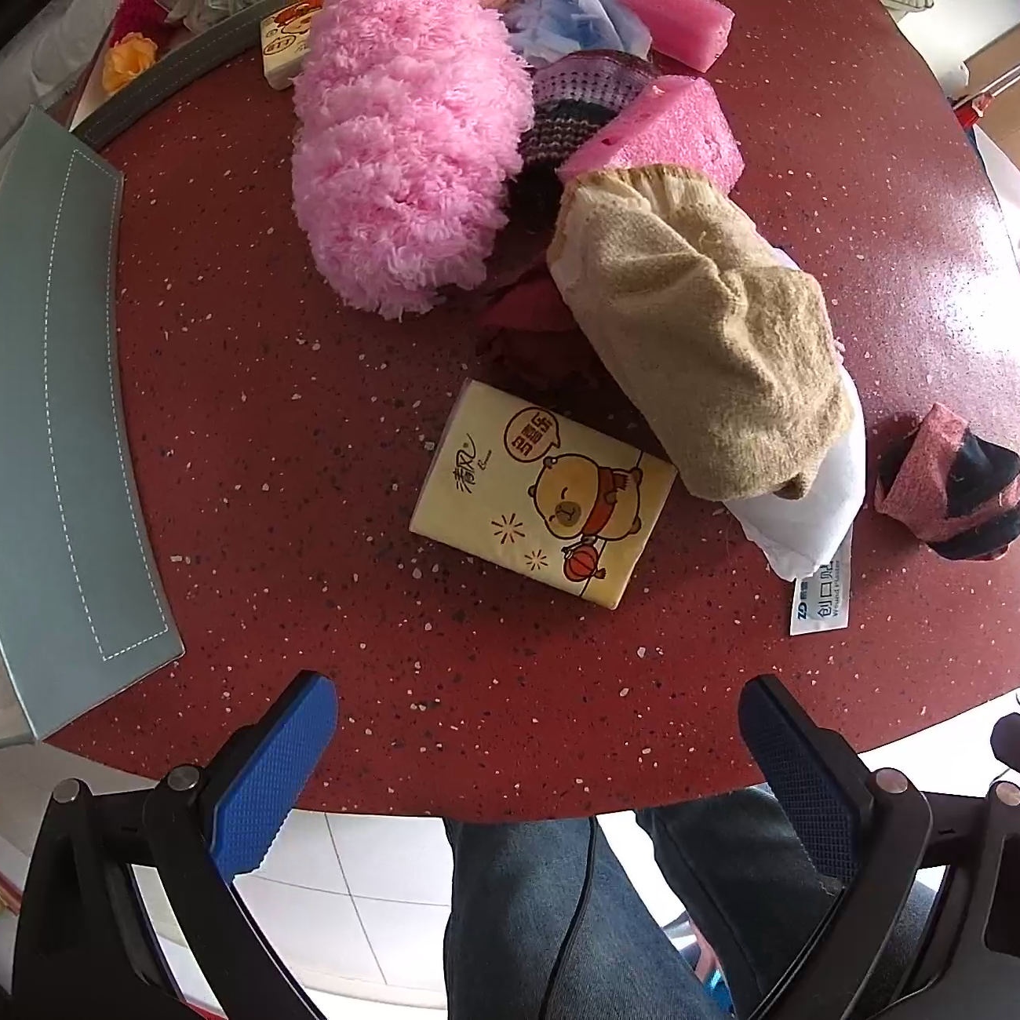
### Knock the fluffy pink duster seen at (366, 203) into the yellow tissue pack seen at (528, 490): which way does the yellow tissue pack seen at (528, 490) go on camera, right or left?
right

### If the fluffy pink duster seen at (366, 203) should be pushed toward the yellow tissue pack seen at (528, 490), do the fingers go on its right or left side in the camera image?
left

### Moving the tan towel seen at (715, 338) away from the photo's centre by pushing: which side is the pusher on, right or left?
left

